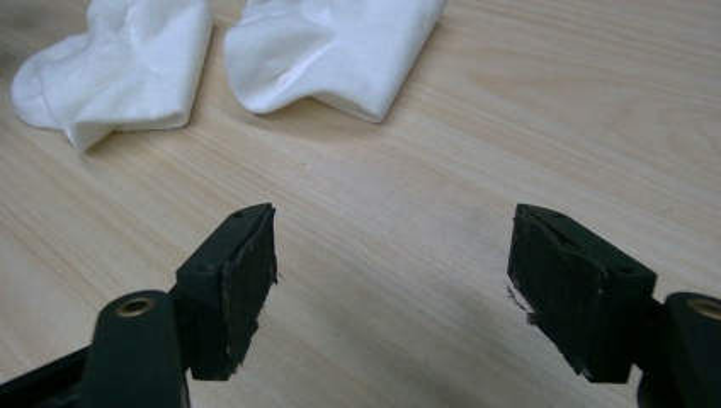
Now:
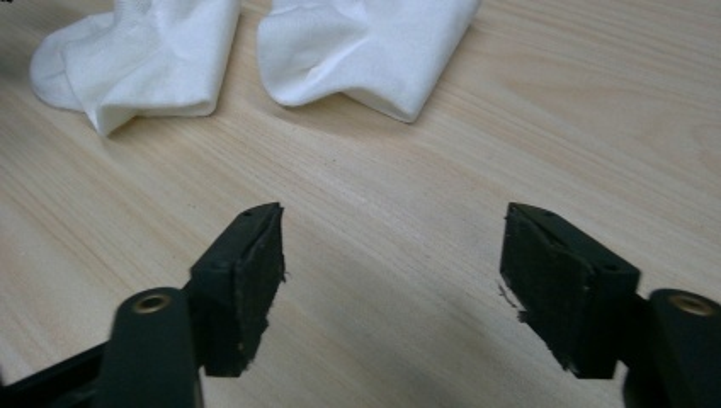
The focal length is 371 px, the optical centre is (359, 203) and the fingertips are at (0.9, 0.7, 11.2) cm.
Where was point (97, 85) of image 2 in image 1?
[73, 103]
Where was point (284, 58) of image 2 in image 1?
[252, 67]
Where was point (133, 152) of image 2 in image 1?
[110, 166]
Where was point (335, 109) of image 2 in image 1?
[305, 114]
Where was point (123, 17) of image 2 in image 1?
[97, 36]
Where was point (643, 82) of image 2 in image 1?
[611, 70]
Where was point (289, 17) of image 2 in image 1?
[255, 26]
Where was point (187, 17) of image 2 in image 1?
[160, 33]
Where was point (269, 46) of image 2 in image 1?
[237, 56]
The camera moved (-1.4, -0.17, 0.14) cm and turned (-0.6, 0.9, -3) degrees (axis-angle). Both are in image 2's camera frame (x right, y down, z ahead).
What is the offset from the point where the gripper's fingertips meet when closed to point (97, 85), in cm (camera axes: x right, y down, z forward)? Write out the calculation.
Match in image 1: (73, 103)
Lens distortion: small
Without the rotation = (73, 103) rotated by (0.6, -0.9, 3) degrees = (69, 82)
Disparity in x = 69 - 97 = -28 px
Pixels from centre = 69 - 359 = -290 px
Depth = (focal length * move right - pixels from centre * move ahead) / disparity = (371 * (-1.4) - (-290) * 0.14) / (-28) = (-519.4 - (-40.6)) / (-28) = -478.8 / (-28) = 17.1 cm
Right of the camera = (x - centre x) * depth / focal length = (97 - 359) * 17.1 / 371 = -12.1 cm
Down from the camera = (y - centre y) * depth / focal length = (85 - 203) * 17.1 / 371 = -5.4 cm
Offset = (right, down, depth) - fingertips = (-12.1, -5.4, 17.1) - (0.9, 0.7, 11.2) = (-13.0, -6.1, 5.9) cm
If I closed now, would that point be between the fingertips? no
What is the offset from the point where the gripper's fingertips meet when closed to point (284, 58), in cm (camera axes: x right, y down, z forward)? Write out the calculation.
Match in image 1: (252, 67)
Lens distortion: small
Without the rotation = (252, 67) rotated by (0.6, -0.9, 3) degrees = (253, 56)
Disparity in x = 253 - 284 = -31 px
Pixels from centre = 253 - 359 = -106 px
Depth = (focal length * move right - pixels from centre * move ahead) / disparity = (371 * (-1.4) - (-106) * 0.14) / (-31) = (-519.4 - (-14.84)) / (-31) = -504.56 / (-31) = 16.3 cm
Right of the camera = (x - centre x) * depth / focal length = (284 - 359) * 16.3 / 371 = -3.3 cm
Down from the camera = (y - centre y) * depth / focal length = (58 - 203) * 16.3 / 371 = -6.4 cm
Offset = (right, down, depth) - fingertips = (-3.3, -6.4, 16.3) - (0.9, 0.7, 11.2) = (-4.2, -7.1, 5.1) cm
If I closed now, would that point be between the fingertips? no
